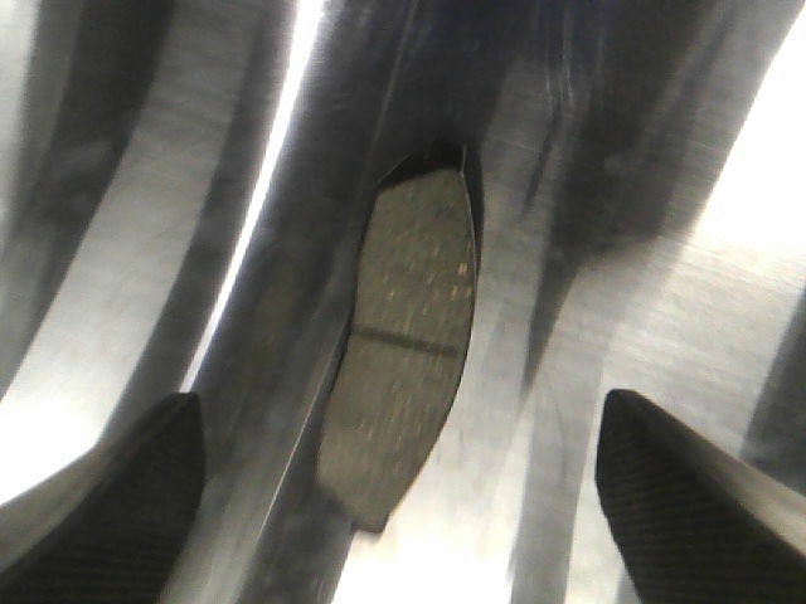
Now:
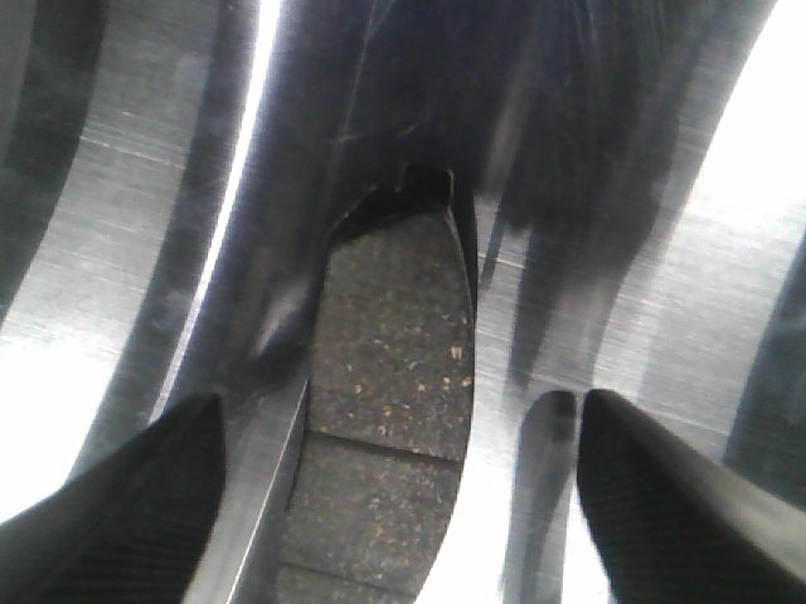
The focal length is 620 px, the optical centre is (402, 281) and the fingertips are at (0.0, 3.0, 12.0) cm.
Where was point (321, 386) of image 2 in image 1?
[363, 295]
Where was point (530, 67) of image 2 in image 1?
[520, 76]
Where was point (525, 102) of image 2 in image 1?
[516, 99]
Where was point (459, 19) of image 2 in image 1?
[473, 42]
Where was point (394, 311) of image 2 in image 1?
[420, 238]
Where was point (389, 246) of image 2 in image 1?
[419, 190]
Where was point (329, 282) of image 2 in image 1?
[374, 216]
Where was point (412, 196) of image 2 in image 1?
[434, 157]
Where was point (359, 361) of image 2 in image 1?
[392, 275]
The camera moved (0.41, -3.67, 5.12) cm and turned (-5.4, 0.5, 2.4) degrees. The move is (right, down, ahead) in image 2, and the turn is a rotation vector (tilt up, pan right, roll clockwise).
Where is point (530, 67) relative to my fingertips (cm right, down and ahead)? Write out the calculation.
Same point in image 1: (520, 76)
Lens distortion: small
With the camera's turn undone = (520, 76) rotated by (5.4, -0.5, -2.4) degrees = (508, 4)
Parallax in y = 4 - 67 = -63 px
Pixels from centre = 4 - 281 = -277 px
Depth = (focal length * move down - pixels from centre * move ahead) / parallax = (620 * (-3.67) - (-277) * 5.12) / (-63) = (-2275.4 - (-1418.24)) / (-63) = -857.16 / (-63) = 13.6 cm
Right of the camera = (x - centre x) * depth / focal length = (530 - 402) * 13.6 / 620 = 2.8 cm
Down from the camera = (y - centre y) * depth / focal length = (67 - 281) * 13.6 / 620 = -4.7 cm
From the fingertips = (right, down, depth) - fingertips = (2.8, -4.7, 13.6) - (0.0, 3.0, 12.0) = (2.8, -7.7, 1.6) cm
If I closed now, would that point be between the fingertips? no
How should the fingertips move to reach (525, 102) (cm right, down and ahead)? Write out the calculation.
Same point in image 1: (516, 99)
Lens distortion: small
With the camera's turn undone = (516, 99) rotated by (5.4, -0.5, -2.4) degrees = (505, 29)
Parallax in y = 29 - 102 = -73 px
Pixels from centre = 29 - 281 = -252 px
Depth = (focal length * move down - pixels from centre * move ahead) / parallax = (620 * (-3.67) - (-252) * 5.12) / (-73) = (-2275.4 - (-1290.24)) / (-73) = -985.16 / (-73) = 13.5 cm
Right of the camera = (x - centre x) * depth / focal length = (525 - 402) * 13.5 / 620 = 2.7 cm
Down from the camera = (y - centre y) * depth / focal length = (102 - 281) * 13.5 / 620 = -3.9 cm
From the fingertips = (right, down, depth) - fingertips = (2.7, -3.9, 13.5) - (0.0, 3.0, 12.0) = (2.7, -6.9, 1.5) cm
If I closed now, would that point be between the fingertips? no
